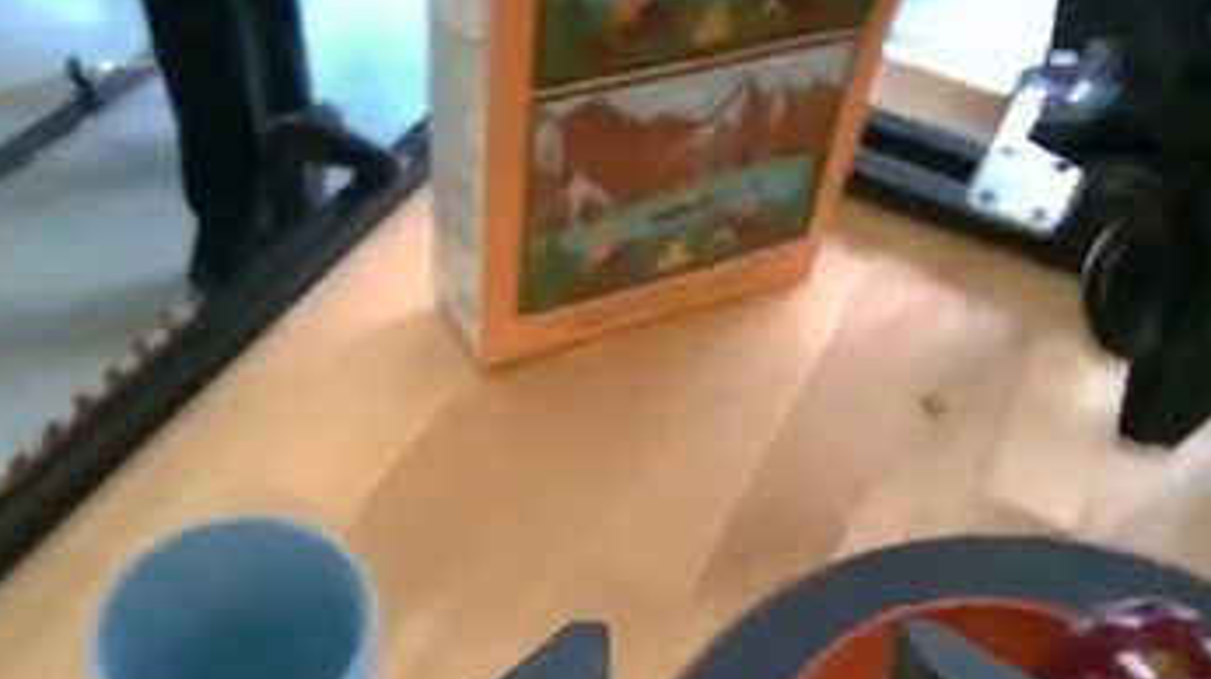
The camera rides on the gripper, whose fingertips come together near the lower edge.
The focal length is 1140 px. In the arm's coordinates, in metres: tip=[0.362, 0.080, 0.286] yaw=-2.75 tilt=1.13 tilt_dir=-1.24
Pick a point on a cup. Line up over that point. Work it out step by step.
Cup: pixel (236, 645)
Spot straight below the gripper: below the image
Error right in the image: about -0.117 m
Error up in the image: about 0.156 m
Image right, in the arm's axes = (cos(yaw), sin(yaw)) = (cos(-2.75), sin(-2.75)) = (-0.924, -0.382)
Image up, in the arm's axes = (-sin(yaw), cos(yaw)) = (0.382, -0.924)
Move = error right * image right + error up * image up = -0.117 * (-0.924, -0.382) + 0.156 * (0.382, -0.924) = (0.168, -0.099) m
New position = tip + move = (0.362, 0.080) + (0.168, -0.099) = (0.530, -0.019) m
Length of the move = sqrt(0.168^2 + (-0.099)^2) = 0.195 m
Lined up before the move (within 0.02 m)? 0.195 >= 0.02, so no
